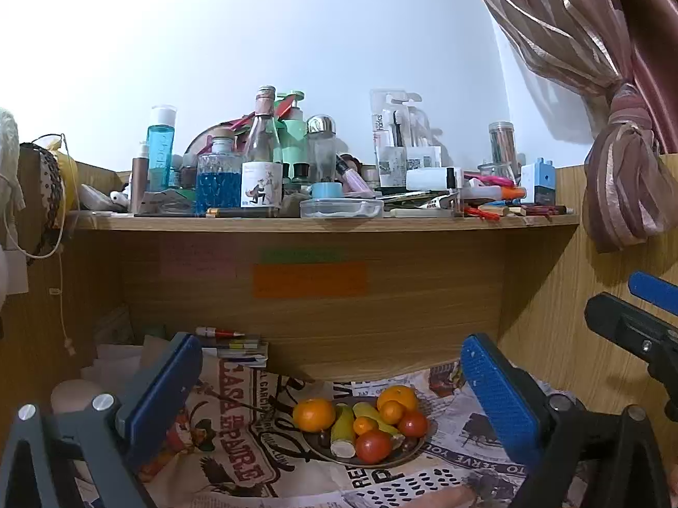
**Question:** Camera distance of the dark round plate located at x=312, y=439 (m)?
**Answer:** Close to 0.394 metres.

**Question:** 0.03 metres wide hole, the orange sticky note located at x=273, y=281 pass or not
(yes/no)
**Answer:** No.

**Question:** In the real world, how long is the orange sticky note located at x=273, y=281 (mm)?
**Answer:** It's about 204 millimetres long.

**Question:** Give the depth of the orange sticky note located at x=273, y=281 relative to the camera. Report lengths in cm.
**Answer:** 54.6 centimetres, roughly.

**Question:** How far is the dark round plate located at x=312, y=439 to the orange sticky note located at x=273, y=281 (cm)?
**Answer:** I'd say 27.6 centimetres.

